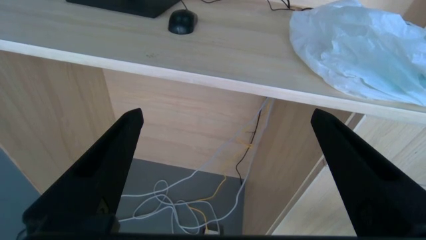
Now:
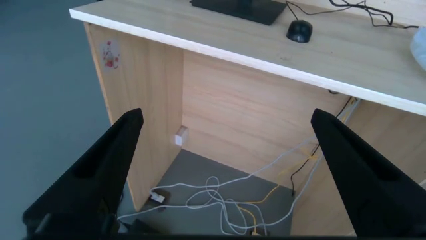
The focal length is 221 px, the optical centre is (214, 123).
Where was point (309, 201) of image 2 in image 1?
[252, 189]
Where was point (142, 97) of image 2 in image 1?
[47, 111]
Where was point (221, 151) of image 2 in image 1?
[165, 152]
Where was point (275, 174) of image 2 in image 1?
[223, 166]
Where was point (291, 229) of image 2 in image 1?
[243, 218]
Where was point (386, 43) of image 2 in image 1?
[277, 26]
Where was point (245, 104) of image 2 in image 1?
[176, 102]
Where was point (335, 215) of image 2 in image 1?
[268, 201]
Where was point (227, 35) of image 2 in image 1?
[93, 34]
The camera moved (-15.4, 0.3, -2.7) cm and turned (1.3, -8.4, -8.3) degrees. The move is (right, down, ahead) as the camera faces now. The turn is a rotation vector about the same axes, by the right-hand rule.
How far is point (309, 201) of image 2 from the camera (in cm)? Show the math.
Match in image 1: (252, 189)
Lens distortion: small
Corrected for the turn = (252, 189) rotated by (-1.3, 8.4, 8.3) degrees = (276, 204)
Disparity in x = 276 - 309 = -33 px
Pixels from centre = 276 - 214 = 62 px
Depth = (focal length * move right - pixels from centre * move ahead) / disparity = (221 * (-15.4) - 62 * (-2.7)) / (-33) = (-3403.4 - (-167.4)) / (-33) = -3236 / (-33) = 98.1 cm
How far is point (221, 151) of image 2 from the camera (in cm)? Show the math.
Match in image 1: (165, 152)
Lens distortion: small
Corrected for the turn = (165, 152) rotated by (-1.3, 8.4, 8.3) degrees = (194, 151)
Disparity in x = 194 - 221 = -27 px
Pixels from centre = 194 - 214 = -20 px
Depth = (focal length * move right - pixels from centre * move ahead) / disparity = (221 * (-15.4) - (-20) * (-2.7)) / (-27) = (-3403.4 - 54) / (-27) = -3457.4 / (-27) = 128.1 cm
